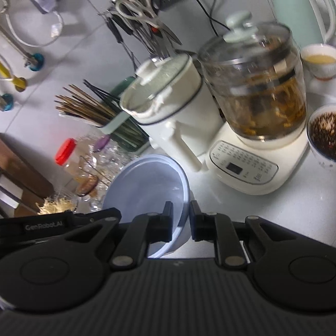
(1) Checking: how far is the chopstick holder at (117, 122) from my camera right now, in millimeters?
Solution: 475 millimeters
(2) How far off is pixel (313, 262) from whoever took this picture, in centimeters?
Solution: 4.5 centimeters
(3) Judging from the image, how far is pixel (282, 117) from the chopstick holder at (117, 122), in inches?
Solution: 15.1 inches
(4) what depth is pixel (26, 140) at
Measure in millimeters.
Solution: 499 millimeters
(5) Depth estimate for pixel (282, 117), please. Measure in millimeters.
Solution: 234 millimeters
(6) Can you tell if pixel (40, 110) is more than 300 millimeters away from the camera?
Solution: Yes
